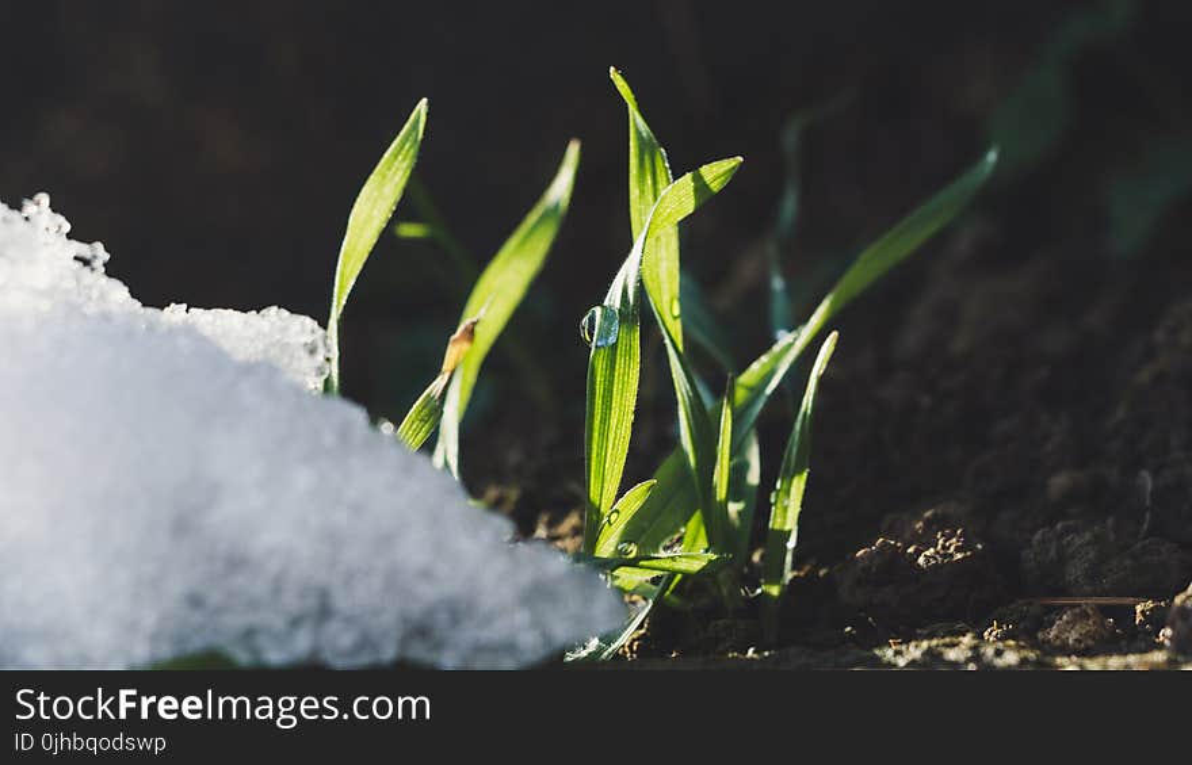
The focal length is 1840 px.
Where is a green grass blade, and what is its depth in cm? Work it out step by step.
Pixel: (786, 358)
Opposite edges: (631, 539), (992, 152)
Apparent size = √((992 − 631)² + (539 − 152)²) = 529 px
Physical size ≈ 7.4 cm
Depth = focal length × physical size ÷ apparent size = 1840 × 7.4 ÷ 529 = 25.7 cm
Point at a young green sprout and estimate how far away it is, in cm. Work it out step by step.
Pixel: (373, 224)
Opposite edges: (327, 389), (424, 99)
Apparent size = √((424 − 327)² + (389 − 99)²) = 306 px
Physical size ≈ 4.1 cm
Depth = focal length × physical size ÷ apparent size = 1840 × 4.1 ÷ 306 = 24.7 cm
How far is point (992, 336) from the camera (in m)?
0.335
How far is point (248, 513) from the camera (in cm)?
20.7
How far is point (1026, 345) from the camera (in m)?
0.331
